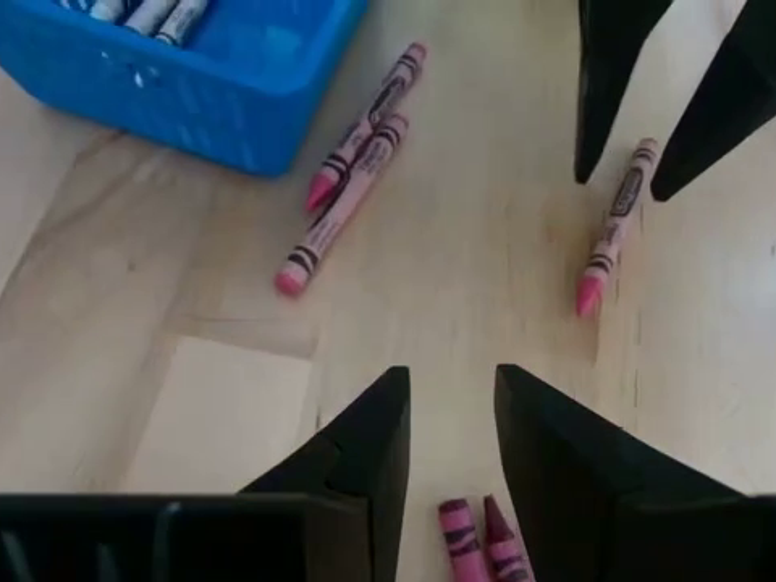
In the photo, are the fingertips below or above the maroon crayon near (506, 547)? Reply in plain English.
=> In the photo, the fingertips are above the maroon crayon near (506, 547).
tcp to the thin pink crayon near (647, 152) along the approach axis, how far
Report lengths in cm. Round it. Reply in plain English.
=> 13 cm ahead.
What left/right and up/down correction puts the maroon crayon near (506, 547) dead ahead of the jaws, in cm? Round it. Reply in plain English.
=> Needs 2 cm to the right and 6 cm down to point at the maroon crayon near (506, 547).
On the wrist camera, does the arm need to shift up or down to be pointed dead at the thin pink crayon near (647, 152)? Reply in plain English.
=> Shift up, then it points at the thin pink crayon near (647, 152).
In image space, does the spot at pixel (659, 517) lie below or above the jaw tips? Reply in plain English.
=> In the picture, the spot at pixel (659, 517) is below the jaw tips.
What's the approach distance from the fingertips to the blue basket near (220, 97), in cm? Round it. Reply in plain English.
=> Approximately 6 cm.
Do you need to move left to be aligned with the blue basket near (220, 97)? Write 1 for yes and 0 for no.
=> 1
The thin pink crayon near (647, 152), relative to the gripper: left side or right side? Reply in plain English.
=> Right, judging by the image.
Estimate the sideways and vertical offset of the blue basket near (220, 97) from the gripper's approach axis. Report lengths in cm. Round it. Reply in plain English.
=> The sideways and vertical offset from the gripper's axis to the blue basket near (220, 97) is 6 cm to the left and 6 cm up.
